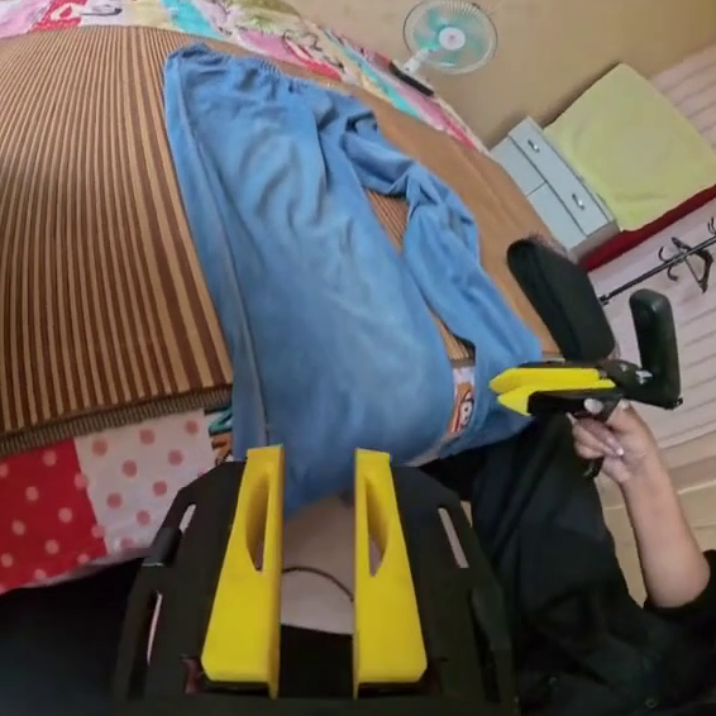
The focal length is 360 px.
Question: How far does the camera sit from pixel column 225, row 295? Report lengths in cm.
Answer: about 27.4 cm

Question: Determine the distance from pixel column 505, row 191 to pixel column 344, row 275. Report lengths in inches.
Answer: about 42.6 in

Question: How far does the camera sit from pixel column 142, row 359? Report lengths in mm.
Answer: about 216 mm

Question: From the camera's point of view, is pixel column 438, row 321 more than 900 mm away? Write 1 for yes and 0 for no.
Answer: 0

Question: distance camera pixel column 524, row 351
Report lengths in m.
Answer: about 0.545 m

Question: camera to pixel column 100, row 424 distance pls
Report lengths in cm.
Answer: about 17.9 cm

